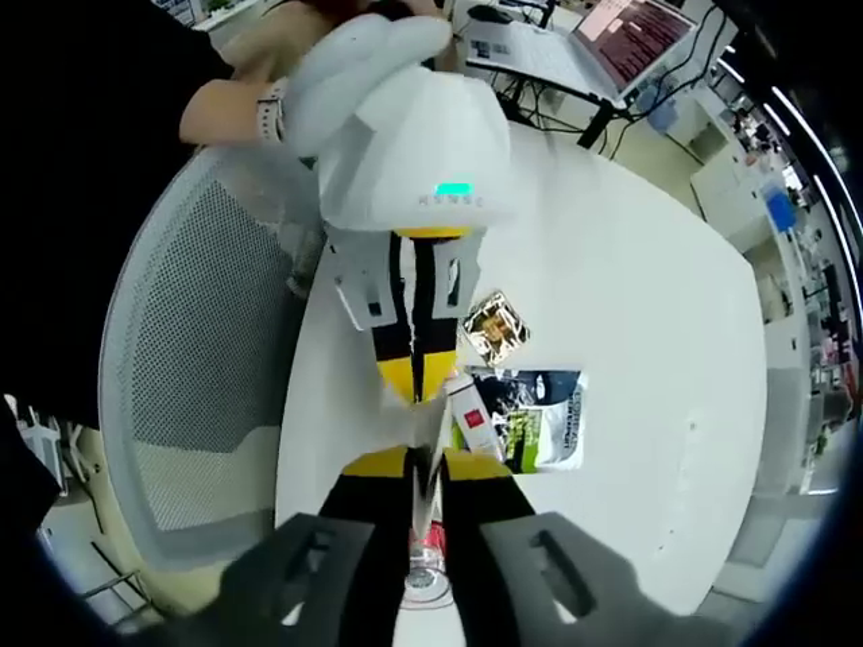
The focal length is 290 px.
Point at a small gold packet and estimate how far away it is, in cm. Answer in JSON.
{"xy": [494, 325], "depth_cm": 29.5}
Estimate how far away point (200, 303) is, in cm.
23.3
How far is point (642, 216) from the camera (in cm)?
37.1
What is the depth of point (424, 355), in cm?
17.0
